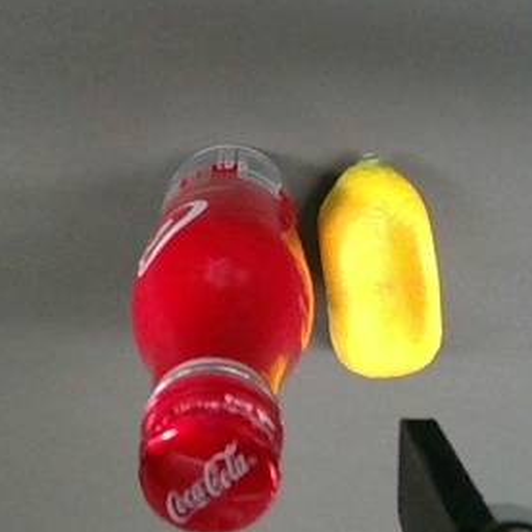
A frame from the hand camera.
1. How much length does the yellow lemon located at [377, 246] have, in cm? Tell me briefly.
Maybe 8.3 cm.
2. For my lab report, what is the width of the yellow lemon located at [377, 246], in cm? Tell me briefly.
I'd say 4.1 cm.
